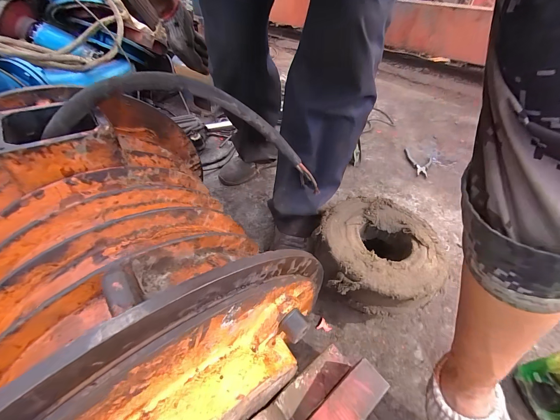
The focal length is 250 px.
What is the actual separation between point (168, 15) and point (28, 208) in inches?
20.10

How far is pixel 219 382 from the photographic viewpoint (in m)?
0.19

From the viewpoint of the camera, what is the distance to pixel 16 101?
11.85 inches

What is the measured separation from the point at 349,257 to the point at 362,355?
202 millimetres

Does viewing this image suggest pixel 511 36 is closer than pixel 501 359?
Yes

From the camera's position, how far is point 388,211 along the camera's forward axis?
572 millimetres

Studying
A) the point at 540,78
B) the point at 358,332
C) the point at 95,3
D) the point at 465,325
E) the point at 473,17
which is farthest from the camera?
the point at 473,17

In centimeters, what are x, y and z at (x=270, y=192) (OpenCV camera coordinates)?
(-3.0, -5.6, 80.0)

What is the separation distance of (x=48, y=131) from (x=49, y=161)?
0.06 metres

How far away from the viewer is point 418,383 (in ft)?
1.49

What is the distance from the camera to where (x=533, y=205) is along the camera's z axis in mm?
176

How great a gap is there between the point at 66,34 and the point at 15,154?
0.97 m

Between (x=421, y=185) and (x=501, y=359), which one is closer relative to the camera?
(x=501, y=359)

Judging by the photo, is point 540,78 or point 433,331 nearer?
point 540,78

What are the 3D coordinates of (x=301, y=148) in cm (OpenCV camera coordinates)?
(4.2, -11.9, 47.5)

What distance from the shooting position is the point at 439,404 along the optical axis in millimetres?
300

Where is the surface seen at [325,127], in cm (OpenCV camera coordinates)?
(8.2, -15.0, 44.6)

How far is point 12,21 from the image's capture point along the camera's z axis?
753 mm

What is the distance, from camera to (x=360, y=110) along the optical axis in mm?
427

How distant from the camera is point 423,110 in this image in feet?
4.63

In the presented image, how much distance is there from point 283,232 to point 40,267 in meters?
0.45

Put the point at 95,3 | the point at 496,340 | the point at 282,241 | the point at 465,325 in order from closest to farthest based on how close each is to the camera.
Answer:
the point at 496,340 < the point at 465,325 < the point at 282,241 < the point at 95,3
